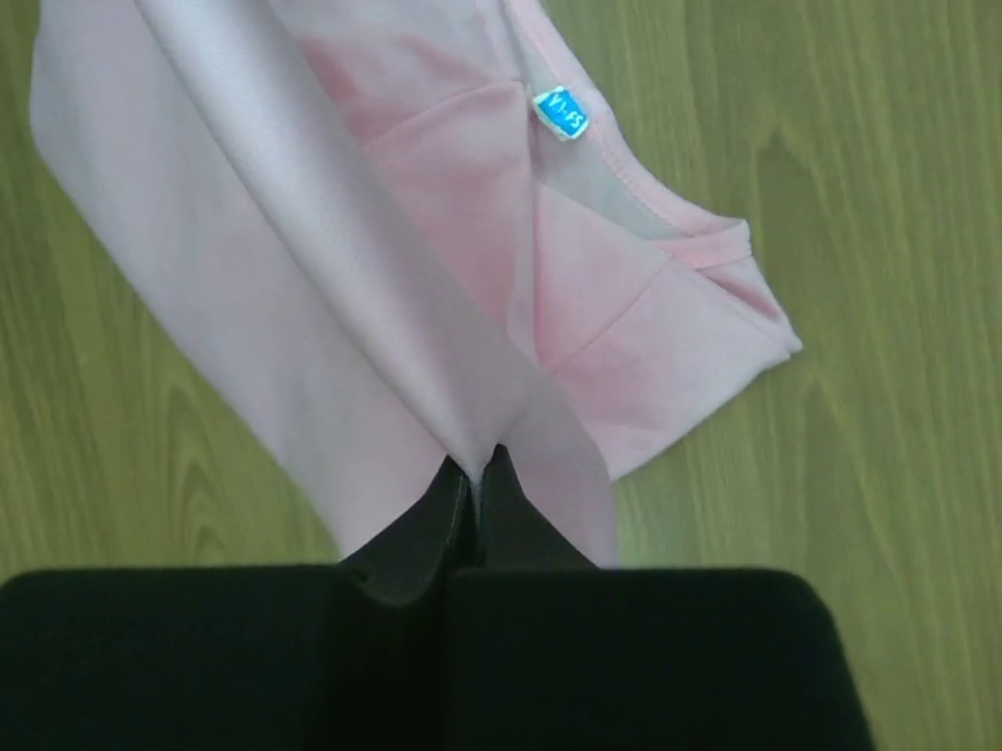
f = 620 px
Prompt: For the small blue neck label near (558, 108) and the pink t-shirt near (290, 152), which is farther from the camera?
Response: small blue neck label

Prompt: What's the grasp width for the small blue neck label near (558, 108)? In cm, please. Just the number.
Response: 1.6

